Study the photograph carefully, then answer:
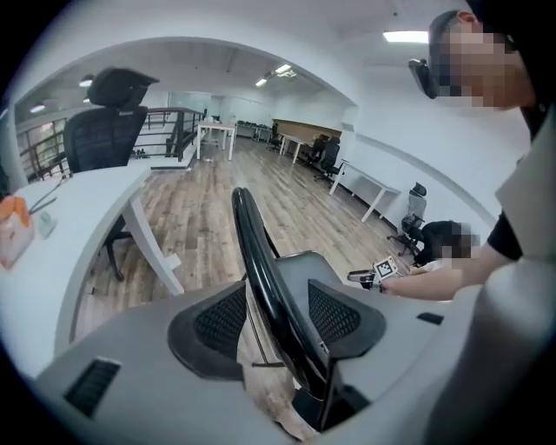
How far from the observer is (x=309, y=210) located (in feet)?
6.16

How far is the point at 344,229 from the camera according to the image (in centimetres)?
171.4

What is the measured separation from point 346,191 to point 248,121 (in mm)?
5909

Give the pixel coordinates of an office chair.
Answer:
(109, 121)

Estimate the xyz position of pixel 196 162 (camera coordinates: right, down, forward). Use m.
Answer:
(-1.638, -1.111, 2.266)

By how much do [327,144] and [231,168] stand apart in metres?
2.36

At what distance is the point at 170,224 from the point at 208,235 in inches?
16.26

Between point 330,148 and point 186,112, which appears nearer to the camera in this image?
point 186,112

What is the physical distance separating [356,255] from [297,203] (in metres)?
1.09

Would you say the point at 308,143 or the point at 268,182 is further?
the point at 308,143

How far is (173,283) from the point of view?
499mm

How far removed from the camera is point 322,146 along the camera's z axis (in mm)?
3293

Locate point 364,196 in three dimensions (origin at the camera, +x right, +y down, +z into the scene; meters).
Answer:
(2.082, -0.511, 2.794)

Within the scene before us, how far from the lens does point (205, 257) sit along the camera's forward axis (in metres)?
0.91

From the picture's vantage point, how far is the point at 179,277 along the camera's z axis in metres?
0.72

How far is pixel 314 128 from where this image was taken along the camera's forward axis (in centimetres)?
381.8

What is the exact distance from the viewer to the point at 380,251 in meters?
1.52

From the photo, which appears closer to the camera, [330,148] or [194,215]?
[194,215]
